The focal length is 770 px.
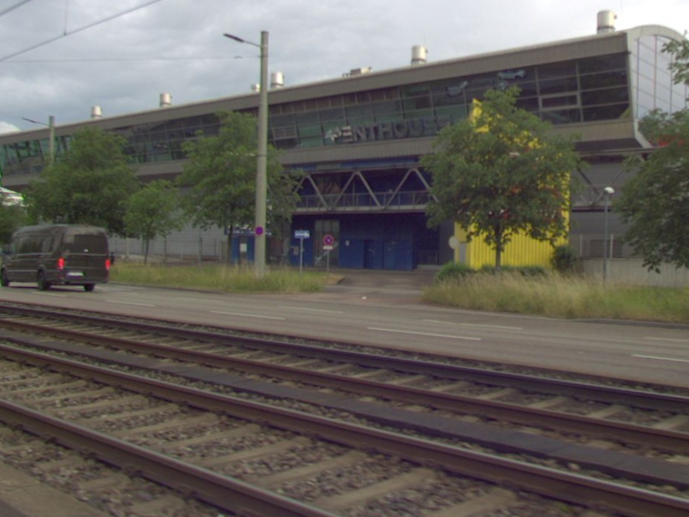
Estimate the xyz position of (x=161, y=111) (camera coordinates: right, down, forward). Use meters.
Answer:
(-18.33, -14.60, 79.46)

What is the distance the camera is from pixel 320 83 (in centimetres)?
6371

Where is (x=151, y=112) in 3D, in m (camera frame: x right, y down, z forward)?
(-19.59, -14.62, 80.79)

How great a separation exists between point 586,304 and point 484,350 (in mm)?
9612

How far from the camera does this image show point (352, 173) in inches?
2467

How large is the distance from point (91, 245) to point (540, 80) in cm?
3238

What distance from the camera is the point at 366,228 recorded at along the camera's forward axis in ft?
205

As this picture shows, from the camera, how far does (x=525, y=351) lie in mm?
11564

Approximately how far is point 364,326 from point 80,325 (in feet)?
18.7

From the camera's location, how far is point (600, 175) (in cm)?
5206

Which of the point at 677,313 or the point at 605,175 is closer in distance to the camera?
the point at 677,313

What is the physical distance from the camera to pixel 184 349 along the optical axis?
40.0 feet

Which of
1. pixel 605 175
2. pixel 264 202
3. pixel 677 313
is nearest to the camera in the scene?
pixel 677 313

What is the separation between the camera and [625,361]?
10.6 m

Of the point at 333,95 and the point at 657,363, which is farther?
the point at 333,95

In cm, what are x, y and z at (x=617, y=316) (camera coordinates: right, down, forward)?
(703, 145, 1925)

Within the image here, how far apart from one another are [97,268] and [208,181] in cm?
930

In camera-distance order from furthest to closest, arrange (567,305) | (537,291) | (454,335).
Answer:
(537,291) → (567,305) → (454,335)

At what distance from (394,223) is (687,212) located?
3975 centimetres

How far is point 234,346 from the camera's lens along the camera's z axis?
12.3m

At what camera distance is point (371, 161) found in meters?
62.3

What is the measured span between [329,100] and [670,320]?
159 ft
